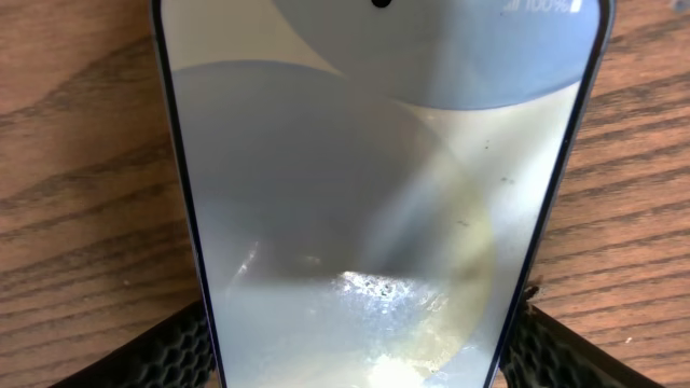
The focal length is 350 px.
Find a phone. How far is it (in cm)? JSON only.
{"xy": [377, 114], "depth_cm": 6.3}
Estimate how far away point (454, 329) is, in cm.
8.6
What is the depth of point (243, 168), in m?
0.067
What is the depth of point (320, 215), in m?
0.072
